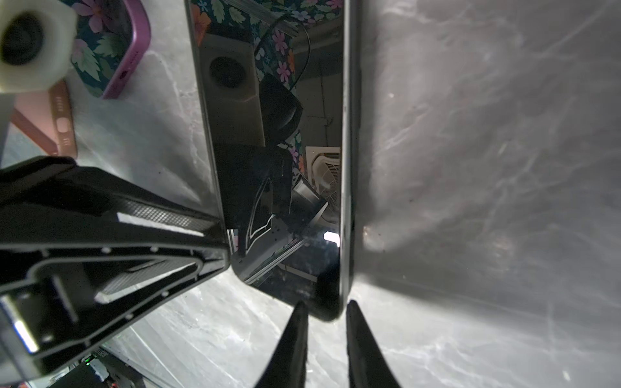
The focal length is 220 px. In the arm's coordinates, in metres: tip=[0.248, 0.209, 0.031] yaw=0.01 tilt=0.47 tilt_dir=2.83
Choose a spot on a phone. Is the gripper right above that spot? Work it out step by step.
Phone: at (285, 159)
Spot straight below the gripper: (328, 297)
Offset right in the picture ≈ -0.022 m
Offset up in the picture ≈ 0.058 m
Picture right, in the arm's axes = (cos(yaw), sin(yaw)) = (cos(0.01), sin(0.01)) = (1.000, 0.010)
Picture up, in the arm's axes = (-sin(yaw), cos(yaw)) = (-0.010, 1.000)
Move = offset right · picture right + offset up · picture up = -0.022 · (1.000, 0.010) + 0.058 · (-0.010, 1.000) = (-0.023, 0.058) m
Target = tip + move = (0.248, 0.209) + (-0.023, 0.058) = (0.225, 0.267) m
Length of the move = √((-0.023)² + 0.058²) = 0.062 m
Lined up (within 0.02 m)? 0.062 ≥ 0.02, so no
